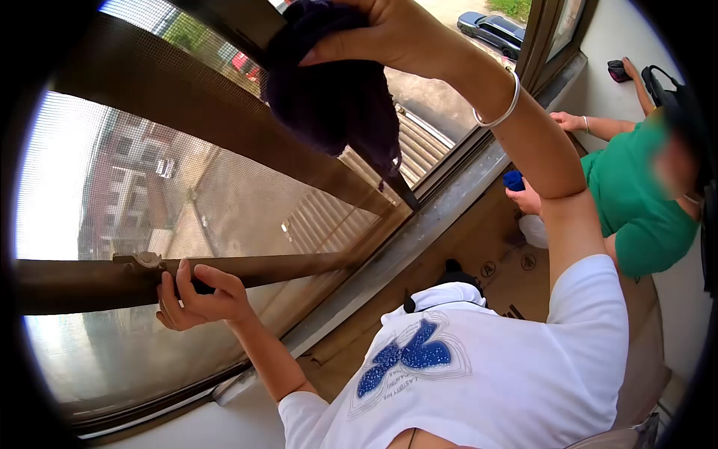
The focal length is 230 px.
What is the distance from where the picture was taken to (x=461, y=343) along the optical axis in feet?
0.787

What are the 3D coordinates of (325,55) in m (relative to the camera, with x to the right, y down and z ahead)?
(-0.025, -0.106, 0.100)

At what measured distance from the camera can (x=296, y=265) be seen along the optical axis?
0.393m

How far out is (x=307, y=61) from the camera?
0.101 meters

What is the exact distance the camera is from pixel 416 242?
2.482 ft

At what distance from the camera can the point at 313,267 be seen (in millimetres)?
441

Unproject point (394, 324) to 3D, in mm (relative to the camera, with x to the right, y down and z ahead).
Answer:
(53, 178, 456)

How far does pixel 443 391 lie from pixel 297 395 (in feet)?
0.831

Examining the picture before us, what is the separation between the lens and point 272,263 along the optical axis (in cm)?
35.6

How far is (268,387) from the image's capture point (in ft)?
1.005

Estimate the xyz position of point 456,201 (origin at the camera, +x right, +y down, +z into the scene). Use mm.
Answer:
(296, -124, 733)

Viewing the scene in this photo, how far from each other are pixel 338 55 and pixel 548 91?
3.329 feet

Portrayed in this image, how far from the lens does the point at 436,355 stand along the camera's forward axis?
245 millimetres

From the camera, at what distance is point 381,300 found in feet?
4.854

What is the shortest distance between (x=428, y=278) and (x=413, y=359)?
46.80 inches
